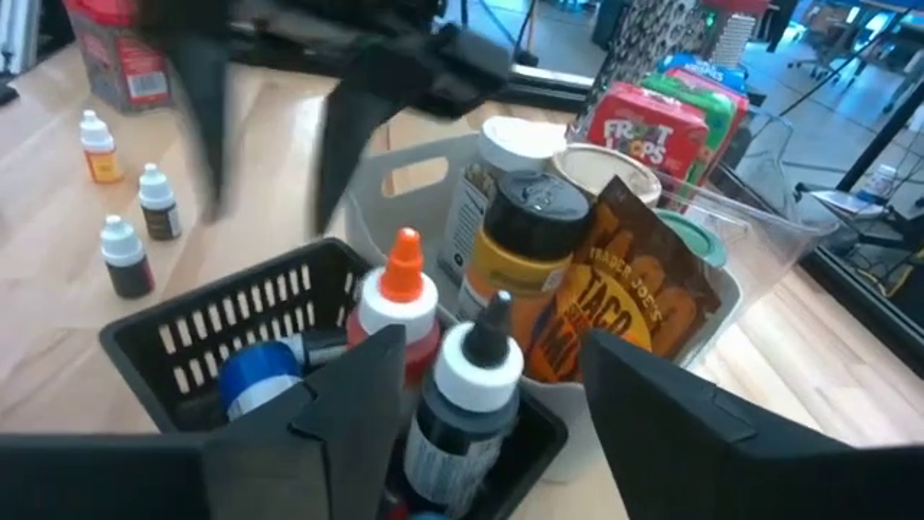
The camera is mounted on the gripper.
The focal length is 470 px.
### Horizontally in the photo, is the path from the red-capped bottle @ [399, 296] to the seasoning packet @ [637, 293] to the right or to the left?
Right

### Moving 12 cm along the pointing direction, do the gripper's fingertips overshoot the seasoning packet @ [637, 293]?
Yes

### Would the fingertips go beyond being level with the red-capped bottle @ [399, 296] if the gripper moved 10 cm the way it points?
Yes

